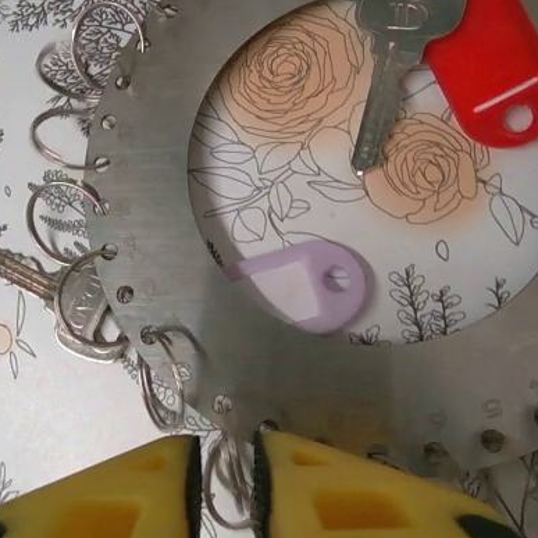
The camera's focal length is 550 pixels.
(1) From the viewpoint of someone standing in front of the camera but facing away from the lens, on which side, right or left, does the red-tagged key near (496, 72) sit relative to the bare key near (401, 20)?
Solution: Right
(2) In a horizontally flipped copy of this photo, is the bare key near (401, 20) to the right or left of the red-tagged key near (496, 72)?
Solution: Right
